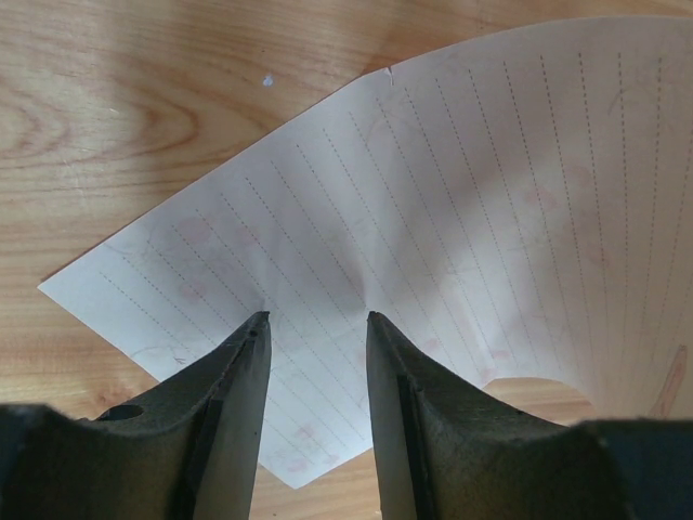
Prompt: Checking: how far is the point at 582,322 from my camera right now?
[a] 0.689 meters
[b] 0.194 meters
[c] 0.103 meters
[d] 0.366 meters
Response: [b] 0.194 meters

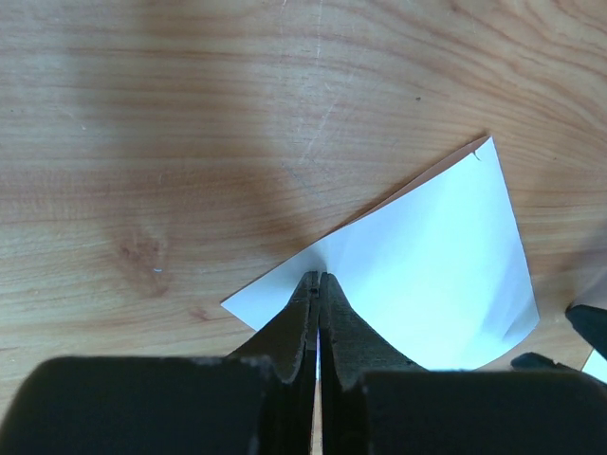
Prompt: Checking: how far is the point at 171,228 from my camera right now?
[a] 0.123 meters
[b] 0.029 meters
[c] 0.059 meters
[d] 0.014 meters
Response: [a] 0.123 meters

